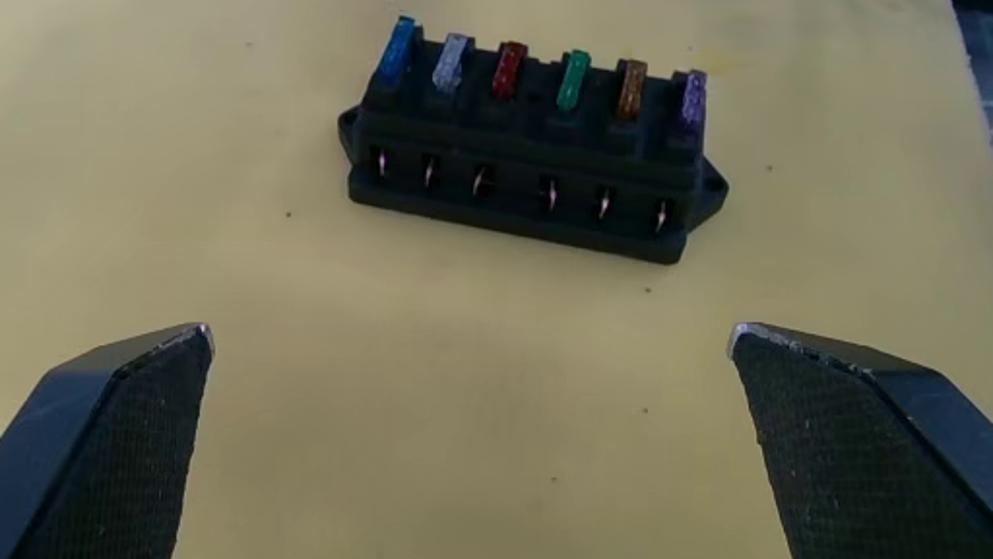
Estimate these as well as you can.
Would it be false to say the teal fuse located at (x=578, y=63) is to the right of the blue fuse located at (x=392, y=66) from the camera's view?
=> No
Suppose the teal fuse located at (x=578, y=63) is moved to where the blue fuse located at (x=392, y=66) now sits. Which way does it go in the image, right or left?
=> Left
